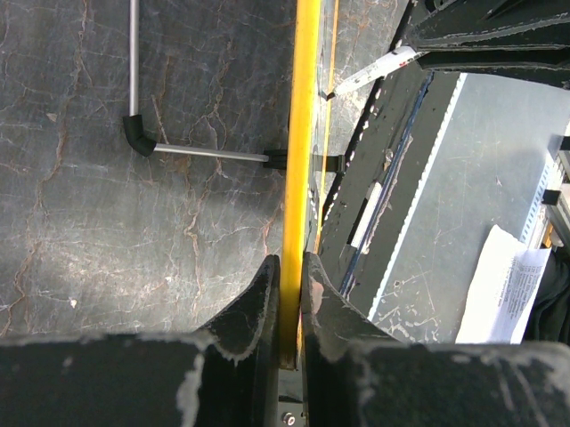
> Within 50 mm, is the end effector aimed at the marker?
no
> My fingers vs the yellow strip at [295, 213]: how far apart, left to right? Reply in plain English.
From here, 2 mm right.
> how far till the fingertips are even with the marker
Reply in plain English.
Around 121 mm to go.
